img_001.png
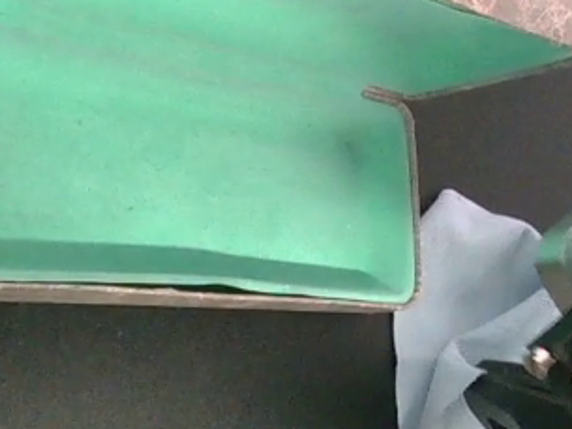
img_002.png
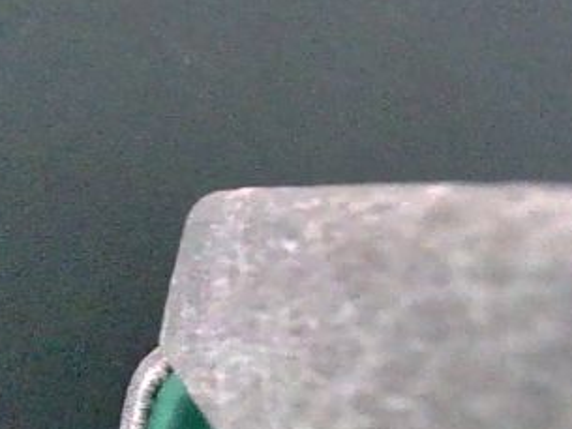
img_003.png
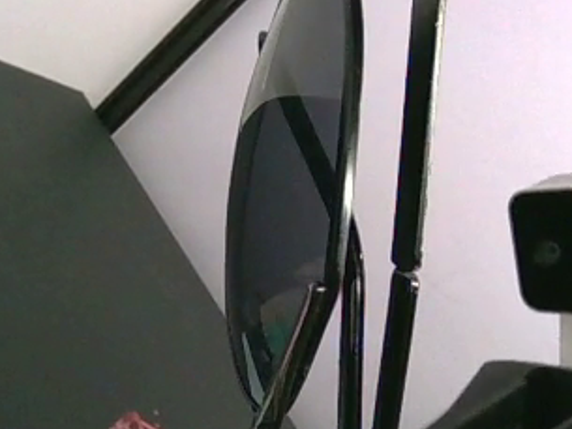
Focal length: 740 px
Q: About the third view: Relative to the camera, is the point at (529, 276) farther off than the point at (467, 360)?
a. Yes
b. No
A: b
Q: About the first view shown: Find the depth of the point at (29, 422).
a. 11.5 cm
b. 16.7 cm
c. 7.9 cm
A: b
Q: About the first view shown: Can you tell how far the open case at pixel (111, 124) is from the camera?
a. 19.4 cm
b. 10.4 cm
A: a
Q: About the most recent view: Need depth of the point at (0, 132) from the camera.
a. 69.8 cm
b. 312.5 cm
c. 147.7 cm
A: a
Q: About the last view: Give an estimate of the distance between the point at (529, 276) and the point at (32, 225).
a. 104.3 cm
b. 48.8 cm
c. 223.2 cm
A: b
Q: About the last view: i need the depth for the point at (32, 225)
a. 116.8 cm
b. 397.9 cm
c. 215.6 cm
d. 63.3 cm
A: d
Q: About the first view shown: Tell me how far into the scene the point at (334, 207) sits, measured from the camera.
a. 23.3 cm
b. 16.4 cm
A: a
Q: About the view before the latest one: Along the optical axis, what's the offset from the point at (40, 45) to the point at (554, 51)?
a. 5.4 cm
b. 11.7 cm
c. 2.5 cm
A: c
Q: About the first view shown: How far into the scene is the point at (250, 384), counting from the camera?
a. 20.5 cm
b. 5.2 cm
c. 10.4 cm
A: a
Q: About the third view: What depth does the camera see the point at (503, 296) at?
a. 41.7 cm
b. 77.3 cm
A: b
